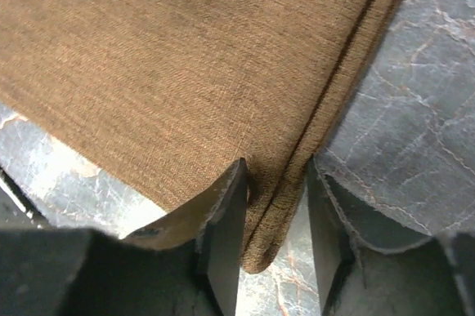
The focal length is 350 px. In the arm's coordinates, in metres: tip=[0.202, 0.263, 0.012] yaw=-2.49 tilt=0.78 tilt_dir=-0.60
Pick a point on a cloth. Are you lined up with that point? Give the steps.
Cloth: pixel (175, 43)
Going straight down, the gripper lands at: (278, 165)
Gap right in the image ≈ -0.051 m
Gap up in the image ≈ 0.053 m
Image right, in the arm's axes = (cos(yaw), sin(yaw)) = (cos(-2.49), sin(-2.49)) = (-0.795, -0.606)
Image up, in the arm's axes = (-sin(yaw), cos(yaw)) = (0.606, -0.795)
Move = gap right * image right + gap up * image up = -0.051 * (-0.795, -0.606) + 0.053 * (0.606, -0.795) = (0.073, -0.011) m
New position = tip + move = (0.202, 0.263) + (0.073, -0.011) = (0.275, 0.252) m
Distance to move = sqrt(0.073^2 + (-0.011)^2) = 0.074 m
Lined up (within 0.02 m)? 0.074 >= 0.02, so no
